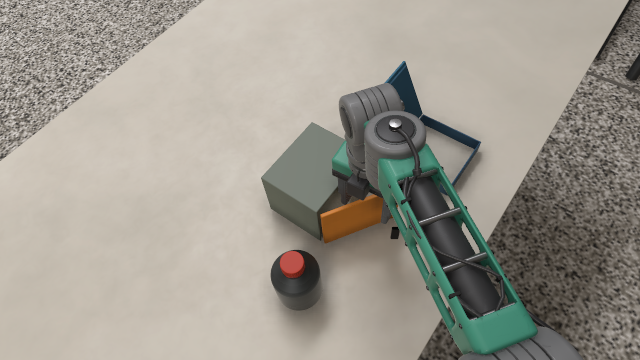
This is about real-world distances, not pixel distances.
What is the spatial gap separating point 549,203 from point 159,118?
1.491m

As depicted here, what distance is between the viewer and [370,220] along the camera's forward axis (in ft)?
2.902

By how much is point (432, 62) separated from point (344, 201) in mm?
500

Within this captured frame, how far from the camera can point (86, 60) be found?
2407mm

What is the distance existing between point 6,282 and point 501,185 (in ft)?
3.315

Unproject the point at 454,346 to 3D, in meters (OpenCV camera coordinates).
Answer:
(0.454, 0.562, 1.532)

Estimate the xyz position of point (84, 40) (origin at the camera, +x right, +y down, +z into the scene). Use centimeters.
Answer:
(-129.5, -76.7, 249.4)

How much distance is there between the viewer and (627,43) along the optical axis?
2.227m

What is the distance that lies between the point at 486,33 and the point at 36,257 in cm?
117.0

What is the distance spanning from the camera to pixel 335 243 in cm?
89.2

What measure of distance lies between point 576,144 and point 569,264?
56.6 cm

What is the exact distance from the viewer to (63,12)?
263.9 centimetres

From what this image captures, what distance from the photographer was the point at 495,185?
93.9 centimetres

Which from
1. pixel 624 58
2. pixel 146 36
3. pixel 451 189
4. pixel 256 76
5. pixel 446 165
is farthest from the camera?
pixel 146 36

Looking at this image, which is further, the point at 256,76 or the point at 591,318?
the point at 591,318

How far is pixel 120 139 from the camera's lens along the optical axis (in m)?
1.067

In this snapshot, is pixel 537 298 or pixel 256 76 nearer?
pixel 256 76

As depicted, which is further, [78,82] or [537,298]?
[78,82]

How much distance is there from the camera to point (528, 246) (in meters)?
1.704

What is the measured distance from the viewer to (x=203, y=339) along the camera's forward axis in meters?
0.809

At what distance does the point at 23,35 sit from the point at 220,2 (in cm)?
187.3

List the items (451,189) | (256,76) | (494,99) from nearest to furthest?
1. (451,189)
2. (494,99)
3. (256,76)

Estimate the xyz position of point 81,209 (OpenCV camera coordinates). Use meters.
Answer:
(-0.510, 0.063, 0.970)
